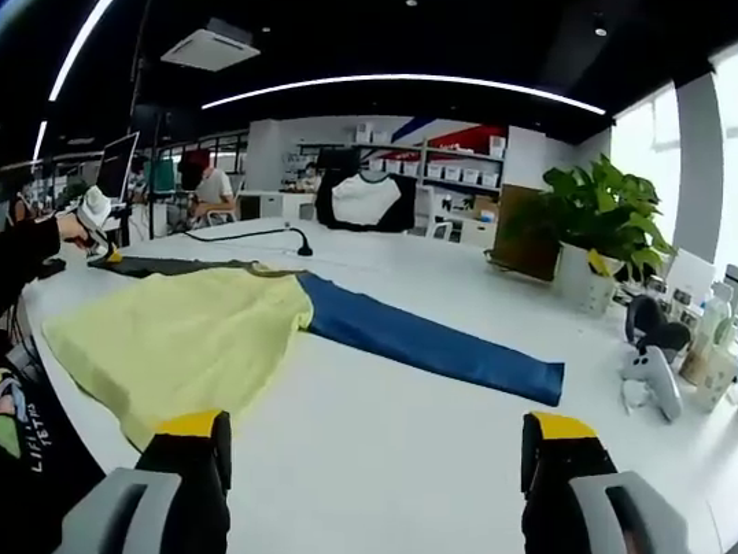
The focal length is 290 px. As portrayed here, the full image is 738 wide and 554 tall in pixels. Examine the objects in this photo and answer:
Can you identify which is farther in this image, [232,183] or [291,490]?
[232,183]

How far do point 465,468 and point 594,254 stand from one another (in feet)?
1.82

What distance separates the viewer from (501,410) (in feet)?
0.74

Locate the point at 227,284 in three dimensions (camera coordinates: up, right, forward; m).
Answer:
(-0.011, -0.237, 0.442)

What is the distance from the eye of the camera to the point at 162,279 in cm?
41.9

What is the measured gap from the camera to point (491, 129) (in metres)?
4.52

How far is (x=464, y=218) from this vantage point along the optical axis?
2.92 m

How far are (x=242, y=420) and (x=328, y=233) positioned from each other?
0.87 meters

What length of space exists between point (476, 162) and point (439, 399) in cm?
523.6

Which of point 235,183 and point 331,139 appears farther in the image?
point 331,139

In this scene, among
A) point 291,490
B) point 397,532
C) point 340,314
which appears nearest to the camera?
point 397,532

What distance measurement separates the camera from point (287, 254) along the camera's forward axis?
68.2 cm

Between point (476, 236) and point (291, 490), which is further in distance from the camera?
point (476, 236)

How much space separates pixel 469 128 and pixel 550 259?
16.499 feet

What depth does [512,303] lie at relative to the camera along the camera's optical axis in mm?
507

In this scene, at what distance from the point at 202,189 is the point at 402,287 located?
7.843 feet

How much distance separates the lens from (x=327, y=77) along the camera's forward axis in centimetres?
367.0

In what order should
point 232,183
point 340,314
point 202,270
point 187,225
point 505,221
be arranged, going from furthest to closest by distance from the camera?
point 232,183 → point 187,225 → point 505,221 → point 202,270 → point 340,314

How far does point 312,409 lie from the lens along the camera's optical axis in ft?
0.71

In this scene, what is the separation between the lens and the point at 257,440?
0.570ft

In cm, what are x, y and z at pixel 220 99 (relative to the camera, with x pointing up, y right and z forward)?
(328.1, -275.4, 405.7)

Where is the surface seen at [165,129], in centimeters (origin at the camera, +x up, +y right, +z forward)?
(111.6, -153.4, 155.5)

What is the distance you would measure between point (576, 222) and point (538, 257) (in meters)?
0.23
